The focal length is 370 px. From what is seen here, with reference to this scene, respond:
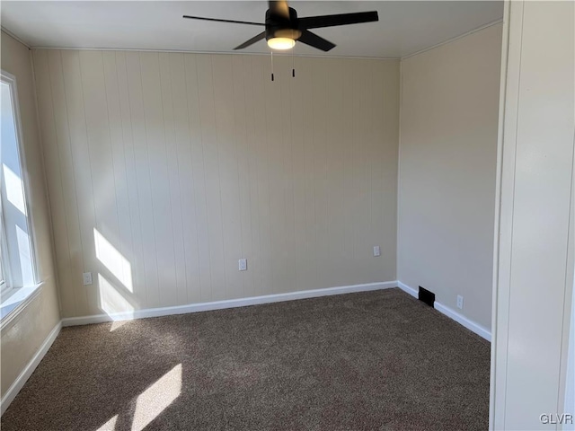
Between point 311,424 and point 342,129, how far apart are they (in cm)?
270

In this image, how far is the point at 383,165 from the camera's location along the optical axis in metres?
3.97

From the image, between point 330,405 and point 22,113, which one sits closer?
point 330,405

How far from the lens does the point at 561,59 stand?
0.87 metres

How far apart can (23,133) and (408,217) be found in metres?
3.51

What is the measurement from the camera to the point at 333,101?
3.74 meters

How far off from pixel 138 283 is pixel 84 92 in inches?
69.6

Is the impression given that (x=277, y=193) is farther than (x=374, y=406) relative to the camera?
Yes

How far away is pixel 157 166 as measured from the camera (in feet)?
11.2

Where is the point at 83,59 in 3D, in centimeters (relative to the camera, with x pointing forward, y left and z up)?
(317, 173, 132)

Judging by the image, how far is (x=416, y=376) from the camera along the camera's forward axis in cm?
251

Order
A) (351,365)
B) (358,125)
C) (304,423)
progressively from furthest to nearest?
(358,125) → (351,365) → (304,423)

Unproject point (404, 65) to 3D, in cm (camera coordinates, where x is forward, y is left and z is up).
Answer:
(377, -118, 152)

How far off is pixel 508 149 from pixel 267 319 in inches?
110

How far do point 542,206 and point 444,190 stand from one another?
8.33 ft

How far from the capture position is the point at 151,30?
273 cm

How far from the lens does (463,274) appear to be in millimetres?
3221

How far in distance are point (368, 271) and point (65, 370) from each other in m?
2.91

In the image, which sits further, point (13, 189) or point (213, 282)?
point (213, 282)

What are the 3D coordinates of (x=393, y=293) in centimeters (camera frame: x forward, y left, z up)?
(402, -114, -84)

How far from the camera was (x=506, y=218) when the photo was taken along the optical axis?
3.47ft

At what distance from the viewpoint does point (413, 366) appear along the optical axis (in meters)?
2.63

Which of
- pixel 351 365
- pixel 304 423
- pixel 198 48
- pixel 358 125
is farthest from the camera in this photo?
pixel 358 125
